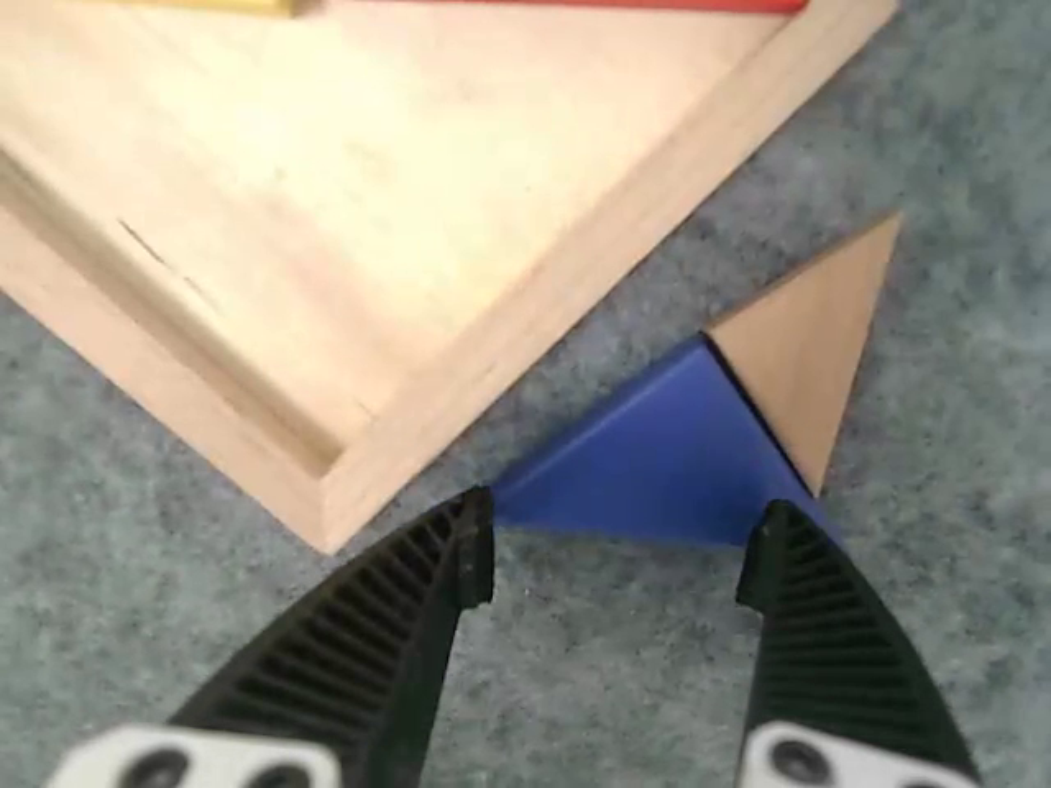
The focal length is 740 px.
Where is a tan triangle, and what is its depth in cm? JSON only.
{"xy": [793, 343], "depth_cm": 11.9}
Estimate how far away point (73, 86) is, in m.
0.108
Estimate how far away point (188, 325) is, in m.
0.117
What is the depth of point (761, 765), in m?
0.071
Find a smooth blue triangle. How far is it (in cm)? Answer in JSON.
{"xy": [674, 460], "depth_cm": 12.1}
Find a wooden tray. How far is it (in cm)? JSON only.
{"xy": [316, 229], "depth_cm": 11.5}
